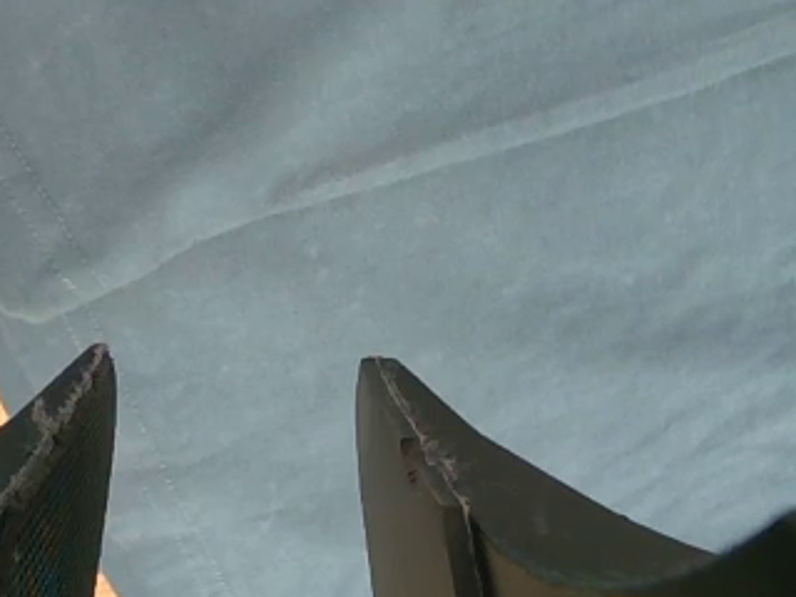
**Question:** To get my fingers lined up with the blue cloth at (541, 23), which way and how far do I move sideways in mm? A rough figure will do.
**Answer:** right: 64

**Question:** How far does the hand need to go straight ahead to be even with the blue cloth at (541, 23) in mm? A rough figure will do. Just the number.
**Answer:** 90

